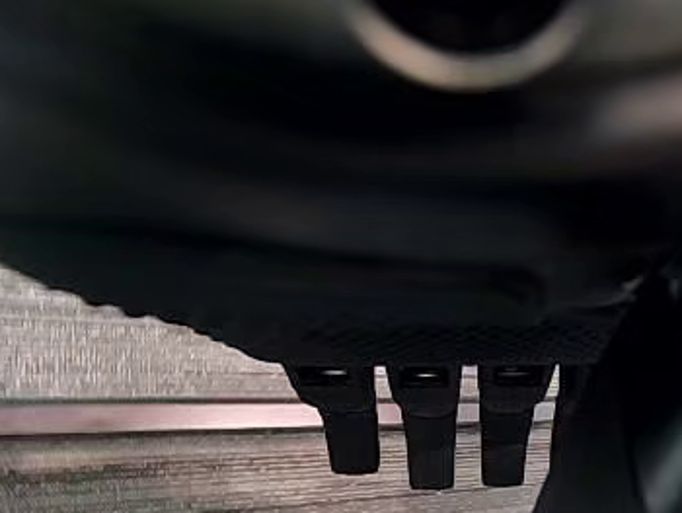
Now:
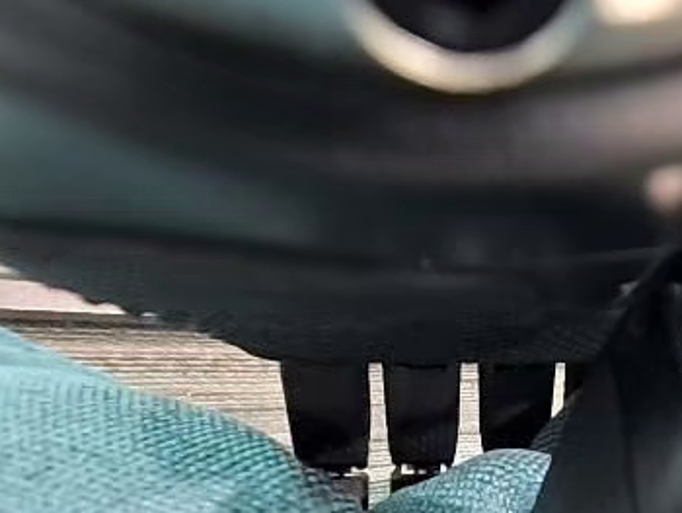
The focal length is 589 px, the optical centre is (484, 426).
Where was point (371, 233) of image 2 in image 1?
on the gripper
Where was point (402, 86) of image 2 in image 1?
on the gripper
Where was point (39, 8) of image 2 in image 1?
on the gripper
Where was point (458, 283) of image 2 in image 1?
on the gripper
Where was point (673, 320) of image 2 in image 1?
on the gripper
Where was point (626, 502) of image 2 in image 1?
on the gripper
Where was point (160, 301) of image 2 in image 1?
on the gripper
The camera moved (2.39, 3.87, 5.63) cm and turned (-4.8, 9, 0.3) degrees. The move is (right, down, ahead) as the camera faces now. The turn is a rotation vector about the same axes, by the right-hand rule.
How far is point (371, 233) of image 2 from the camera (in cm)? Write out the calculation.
Same point in image 1: it moves with the camera, so can't triangulate
Depth ≈ 5.4 cm
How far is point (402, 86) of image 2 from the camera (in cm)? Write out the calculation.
Same point in image 1: it moves with the camera, so can't triangulate
Depth ≈ 4.5 cm
